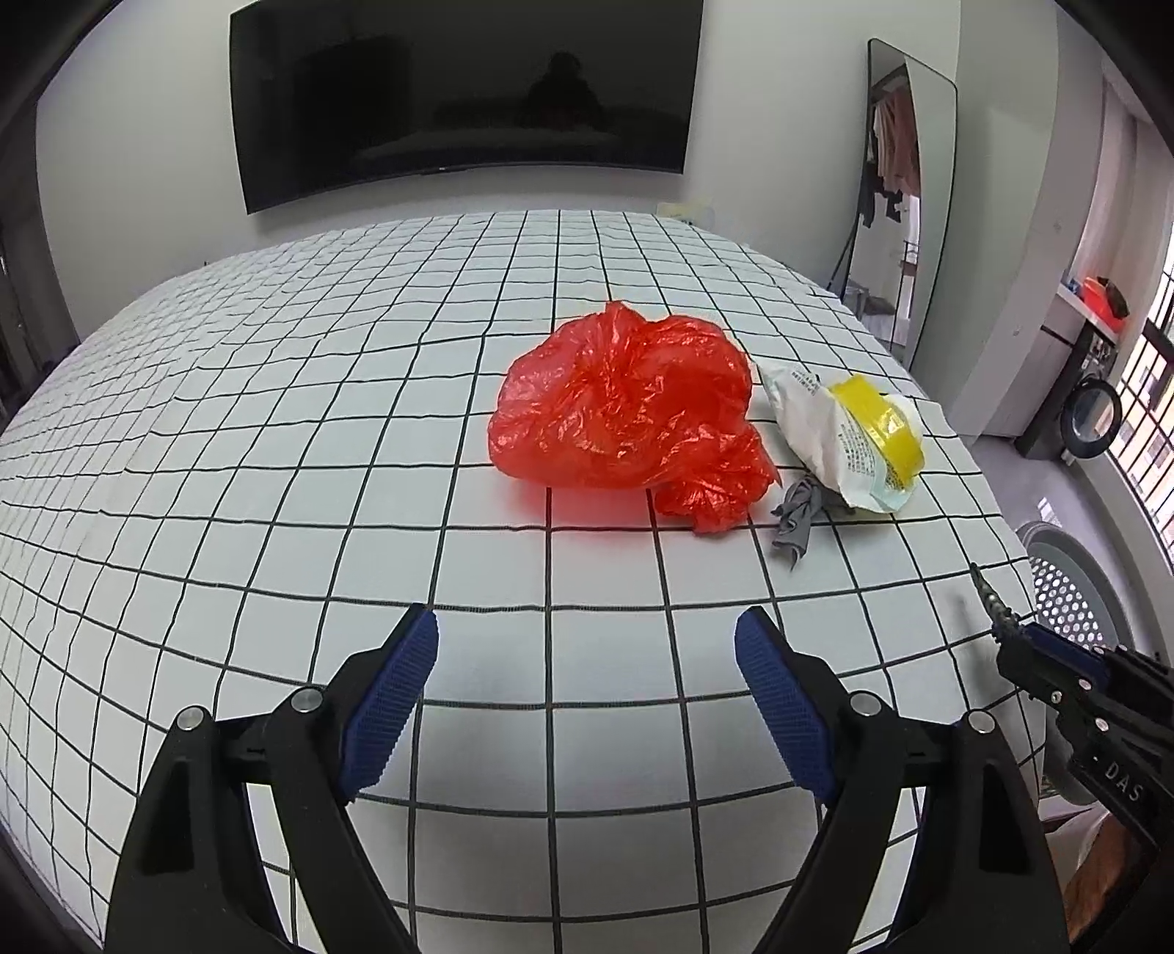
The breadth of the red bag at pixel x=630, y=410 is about 0.112m.
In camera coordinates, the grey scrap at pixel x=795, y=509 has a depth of 0.189m.
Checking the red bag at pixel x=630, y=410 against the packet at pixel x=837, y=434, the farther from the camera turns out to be the packet.
